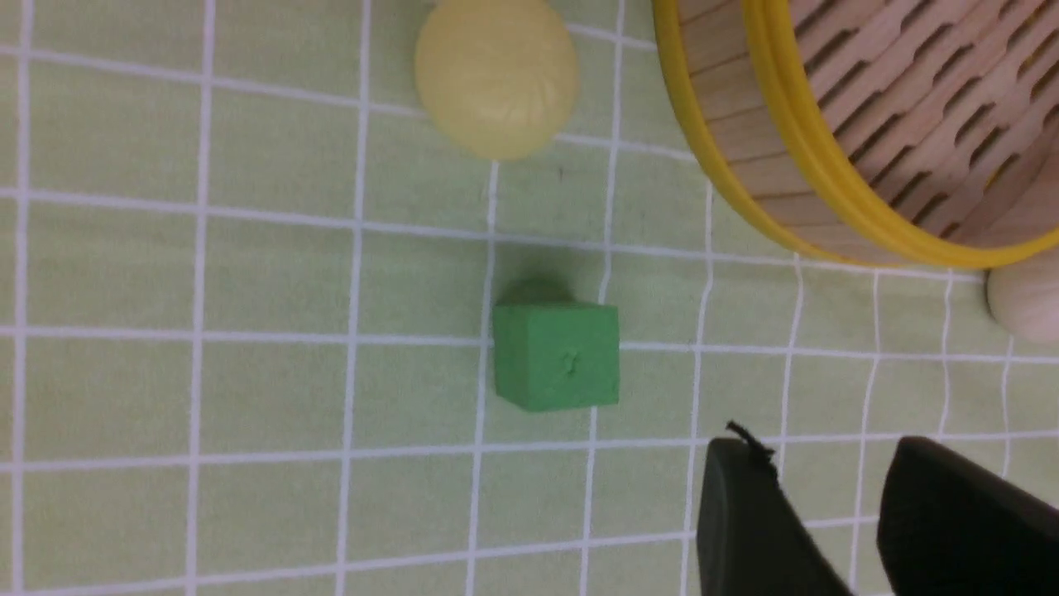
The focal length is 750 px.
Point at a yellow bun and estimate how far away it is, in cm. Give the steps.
Position in the image: (498, 84)
Endpoints: (416, 79), (578, 79)
Span in the image = 578 - 416 = 162 px
Real span ≈ 5.5 cm
Depth = focal length × real span / span in the image = 750 × 5.5 / 162 = 25.5 cm
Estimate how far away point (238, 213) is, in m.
0.24
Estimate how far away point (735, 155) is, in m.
0.30
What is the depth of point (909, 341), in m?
0.37
